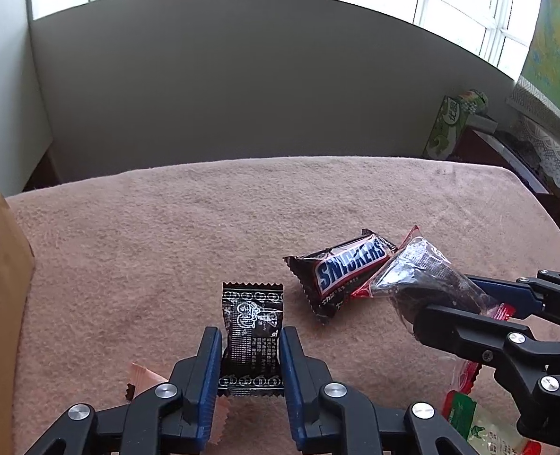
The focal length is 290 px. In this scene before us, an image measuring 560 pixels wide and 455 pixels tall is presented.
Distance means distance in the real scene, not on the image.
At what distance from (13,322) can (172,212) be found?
0.432ft

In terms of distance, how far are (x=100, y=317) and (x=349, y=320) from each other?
0.458 ft

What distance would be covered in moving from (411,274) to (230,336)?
3.25 inches

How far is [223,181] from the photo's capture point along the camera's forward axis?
22.9 centimetres

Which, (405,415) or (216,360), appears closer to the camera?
(405,415)

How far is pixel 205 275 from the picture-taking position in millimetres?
162

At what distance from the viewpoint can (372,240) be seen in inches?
7.04

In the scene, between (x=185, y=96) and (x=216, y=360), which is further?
(x=185, y=96)

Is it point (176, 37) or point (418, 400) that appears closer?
point (418, 400)

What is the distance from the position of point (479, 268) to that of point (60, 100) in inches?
30.70

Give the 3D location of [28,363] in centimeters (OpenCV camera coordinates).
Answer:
(-13.5, 7.0, 10.0)

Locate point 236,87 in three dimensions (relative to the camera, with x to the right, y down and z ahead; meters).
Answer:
(-0.092, -0.324, 0.609)

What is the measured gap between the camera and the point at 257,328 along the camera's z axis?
0.382 feet

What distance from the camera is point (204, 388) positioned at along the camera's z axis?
7.5cm

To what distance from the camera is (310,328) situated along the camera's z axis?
0.148m

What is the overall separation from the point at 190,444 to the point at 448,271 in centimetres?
12.0

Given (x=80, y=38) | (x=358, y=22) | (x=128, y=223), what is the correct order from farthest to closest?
(x=358, y=22)
(x=80, y=38)
(x=128, y=223)

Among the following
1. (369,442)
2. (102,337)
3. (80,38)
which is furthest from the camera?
(80,38)

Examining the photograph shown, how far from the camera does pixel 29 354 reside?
0.103m

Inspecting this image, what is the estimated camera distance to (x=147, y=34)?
18.14 inches

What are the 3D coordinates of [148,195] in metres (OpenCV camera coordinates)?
(-0.100, -0.027, 0.207)

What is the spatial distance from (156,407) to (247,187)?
0.602 feet

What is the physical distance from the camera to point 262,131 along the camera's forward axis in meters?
0.710
